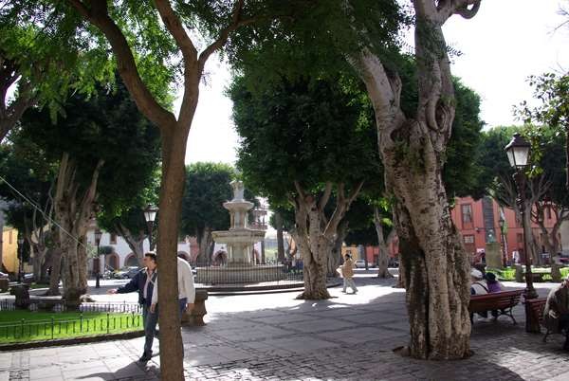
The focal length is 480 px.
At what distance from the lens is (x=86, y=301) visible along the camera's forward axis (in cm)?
1862

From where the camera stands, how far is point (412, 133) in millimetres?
7168

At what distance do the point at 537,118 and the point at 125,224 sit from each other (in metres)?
36.2

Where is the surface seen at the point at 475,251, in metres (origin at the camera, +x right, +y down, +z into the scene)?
(23.09, 7.39, 57.47)

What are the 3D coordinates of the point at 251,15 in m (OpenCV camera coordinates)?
(-0.39, -2.08, 5.66)

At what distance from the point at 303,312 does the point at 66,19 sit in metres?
10.1

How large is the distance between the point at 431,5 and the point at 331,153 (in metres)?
8.20

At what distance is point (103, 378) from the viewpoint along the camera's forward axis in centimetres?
635

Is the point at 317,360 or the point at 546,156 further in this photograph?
the point at 546,156

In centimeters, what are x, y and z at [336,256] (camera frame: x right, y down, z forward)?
(417, 532, 3841)

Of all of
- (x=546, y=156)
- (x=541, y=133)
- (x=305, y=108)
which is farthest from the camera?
(x=546, y=156)

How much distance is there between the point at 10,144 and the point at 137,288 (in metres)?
23.2

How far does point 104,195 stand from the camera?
2077cm

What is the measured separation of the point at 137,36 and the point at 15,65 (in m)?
5.71

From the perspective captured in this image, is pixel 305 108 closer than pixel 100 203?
Yes

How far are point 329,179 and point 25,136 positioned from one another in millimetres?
11582

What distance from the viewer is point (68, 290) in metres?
17.2

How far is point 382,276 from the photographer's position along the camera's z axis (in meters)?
32.6

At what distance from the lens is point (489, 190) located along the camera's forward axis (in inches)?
1501

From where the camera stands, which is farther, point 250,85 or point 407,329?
point 407,329

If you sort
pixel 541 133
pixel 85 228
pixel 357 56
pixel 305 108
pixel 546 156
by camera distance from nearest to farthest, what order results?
pixel 357 56 → pixel 541 133 → pixel 305 108 → pixel 85 228 → pixel 546 156

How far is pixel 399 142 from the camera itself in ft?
23.7

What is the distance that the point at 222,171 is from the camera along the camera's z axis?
47062 millimetres
